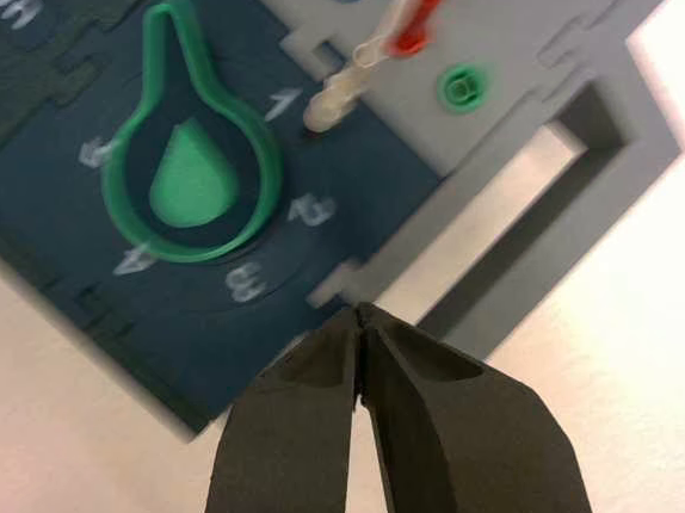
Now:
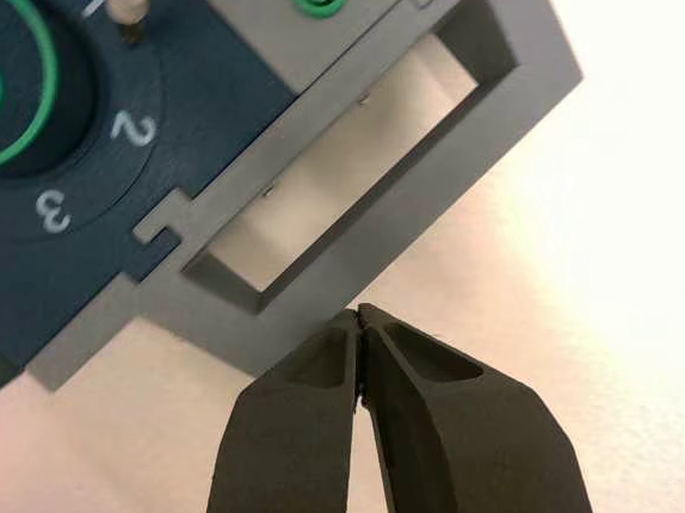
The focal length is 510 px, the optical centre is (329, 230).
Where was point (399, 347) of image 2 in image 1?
on the gripper
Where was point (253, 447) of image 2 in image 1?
on the gripper
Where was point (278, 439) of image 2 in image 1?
on the gripper
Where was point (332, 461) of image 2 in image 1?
on the gripper
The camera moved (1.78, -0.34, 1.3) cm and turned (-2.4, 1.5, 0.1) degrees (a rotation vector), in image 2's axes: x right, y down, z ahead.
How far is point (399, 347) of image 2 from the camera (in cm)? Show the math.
Match in image 1: it moves with the camera, so can't triangulate
Estimated depth ≈ 10.6 cm
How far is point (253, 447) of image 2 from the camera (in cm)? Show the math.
Match in image 1: it moves with the camera, so can't triangulate
Estimated depth ≈ 7.1 cm
